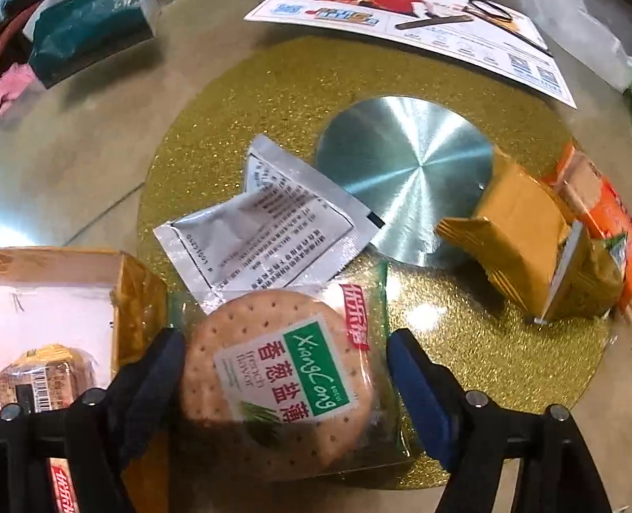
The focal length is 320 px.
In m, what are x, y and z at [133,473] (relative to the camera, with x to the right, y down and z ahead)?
(-0.062, 0.078, 0.079)

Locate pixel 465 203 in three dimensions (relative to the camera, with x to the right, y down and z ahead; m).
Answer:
(0.081, -0.028, 0.157)

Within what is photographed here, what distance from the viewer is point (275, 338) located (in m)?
0.107

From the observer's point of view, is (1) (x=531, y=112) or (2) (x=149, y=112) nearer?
(1) (x=531, y=112)

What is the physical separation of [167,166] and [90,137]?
0.427 ft

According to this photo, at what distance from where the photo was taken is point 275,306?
0.111 metres

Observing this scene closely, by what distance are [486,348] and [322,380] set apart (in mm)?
86

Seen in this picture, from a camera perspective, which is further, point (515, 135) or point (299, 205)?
point (515, 135)

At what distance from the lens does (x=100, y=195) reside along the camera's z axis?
0.643 feet

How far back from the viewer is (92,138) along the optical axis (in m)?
0.221

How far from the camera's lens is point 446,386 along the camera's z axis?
81 mm

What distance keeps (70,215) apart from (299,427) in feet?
0.739

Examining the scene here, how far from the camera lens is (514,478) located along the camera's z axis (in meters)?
0.122

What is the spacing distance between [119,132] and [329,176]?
7.56 inches

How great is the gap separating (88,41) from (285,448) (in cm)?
36.0

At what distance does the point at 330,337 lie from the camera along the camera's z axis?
0.107 metres

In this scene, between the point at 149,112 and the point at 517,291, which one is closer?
the point at 517,291

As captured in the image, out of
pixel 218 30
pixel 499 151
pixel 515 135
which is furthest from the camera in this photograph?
pixel 218 30

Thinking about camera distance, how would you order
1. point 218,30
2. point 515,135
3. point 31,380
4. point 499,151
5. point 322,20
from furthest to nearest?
point 218,30 → point 322,20 → point 515,135 → point 499,151 → point 31,380

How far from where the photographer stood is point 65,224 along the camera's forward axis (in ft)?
0.620

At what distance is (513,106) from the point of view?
19.1cm

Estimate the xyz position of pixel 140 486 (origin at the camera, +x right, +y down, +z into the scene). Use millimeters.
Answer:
(-61, 85, 81)

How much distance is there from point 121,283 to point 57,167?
0.223 metres
